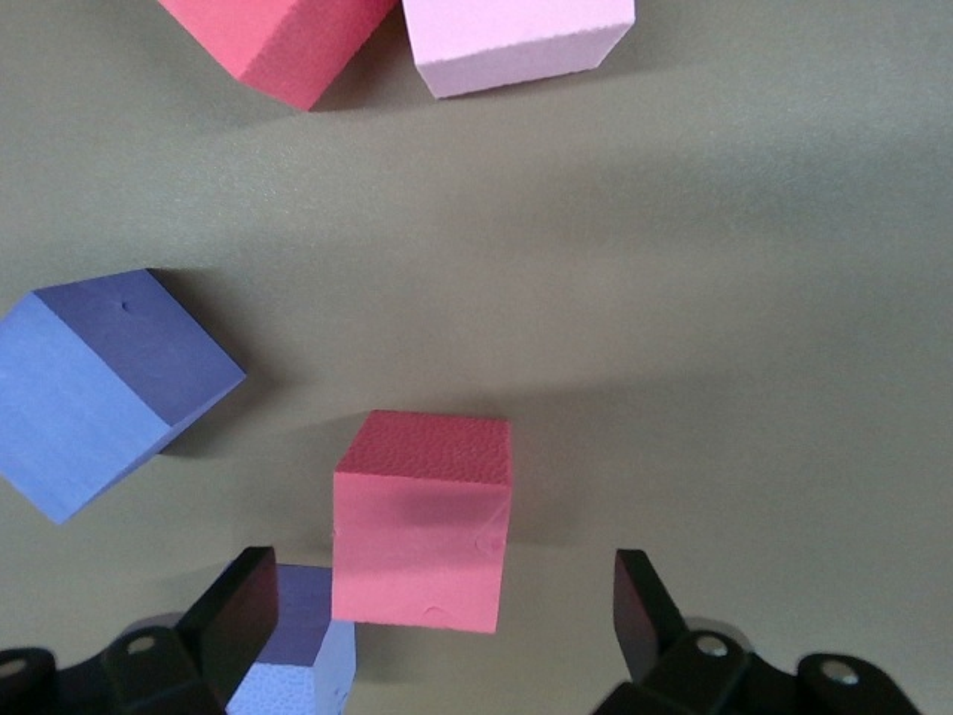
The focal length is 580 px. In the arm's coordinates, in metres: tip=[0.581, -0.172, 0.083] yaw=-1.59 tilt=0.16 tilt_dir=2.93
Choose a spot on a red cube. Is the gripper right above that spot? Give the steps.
Red cube: pixel (420, 520)
Spot straight below the gripper: (453, 527)
Error right in the image ≈ -0.011 m
Error up in the image ≈ 0.003 m
Image right, in the arm's axes = (cos(yaw), sin(yaw)) = (cos(-1.59), sin(-1.59)) = (-0.019, -1.000)
Image up, in the arm's axes = (-sin(yaw), cos(yaw)) = (1.000, -0.019)
Move = error right · image right + error up · image up = -0.011 · (-0.019, -1.000) + 0.003 · (1.000, -0.019) = (0.003, 0.011) m
New position = tip + move = (0.581, -0.172) + (0.003, 0.011) = (0.584, -0.161) m
Distance to move = √(0.003² + 0.011²) = 0.011 m
Lined up (within 0.02 m)? 0.011 < 0.02, so yes
